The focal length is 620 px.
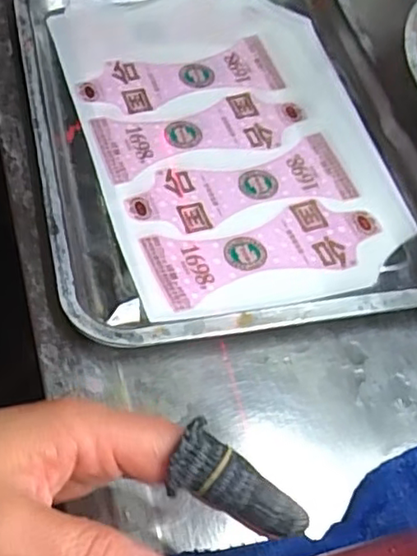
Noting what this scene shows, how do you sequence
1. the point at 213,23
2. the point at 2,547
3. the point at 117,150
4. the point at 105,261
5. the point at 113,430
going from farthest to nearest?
the point at 213,23 > the point at 117,150 > the point at 105,261 > the point at 113,430 > the point at 2,547

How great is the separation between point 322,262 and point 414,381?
3.59 inches

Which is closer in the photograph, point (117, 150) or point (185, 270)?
point (185, 270)

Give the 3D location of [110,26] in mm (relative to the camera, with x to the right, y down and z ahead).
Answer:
(-82, -196, 535)

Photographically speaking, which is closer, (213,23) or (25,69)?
(25,69)

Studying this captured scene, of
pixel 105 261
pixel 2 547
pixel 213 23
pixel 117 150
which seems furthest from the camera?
pixel 213 23

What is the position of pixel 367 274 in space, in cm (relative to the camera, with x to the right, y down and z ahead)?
(9.5, 0.1, 40.2)

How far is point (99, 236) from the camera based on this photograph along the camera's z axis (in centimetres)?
39.8

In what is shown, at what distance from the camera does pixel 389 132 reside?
1.552 ft

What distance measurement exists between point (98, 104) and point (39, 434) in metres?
0.323

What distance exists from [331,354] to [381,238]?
9.2cm

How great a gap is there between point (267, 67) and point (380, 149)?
0.111 metres

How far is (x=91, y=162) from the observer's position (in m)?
0.438

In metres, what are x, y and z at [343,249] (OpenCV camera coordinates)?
(0.083, -0.015, 0.413)

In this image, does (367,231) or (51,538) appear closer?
(51,538)

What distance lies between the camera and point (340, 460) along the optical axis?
0.330 meters

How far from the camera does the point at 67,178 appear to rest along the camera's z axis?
41.5 cm

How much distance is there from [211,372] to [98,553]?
0.187 metres

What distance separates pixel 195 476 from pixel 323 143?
32.2cm

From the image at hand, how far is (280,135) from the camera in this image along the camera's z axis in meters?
0.475

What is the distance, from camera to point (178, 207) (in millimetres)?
422

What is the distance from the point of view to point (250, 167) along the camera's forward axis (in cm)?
45.2

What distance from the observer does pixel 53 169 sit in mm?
407
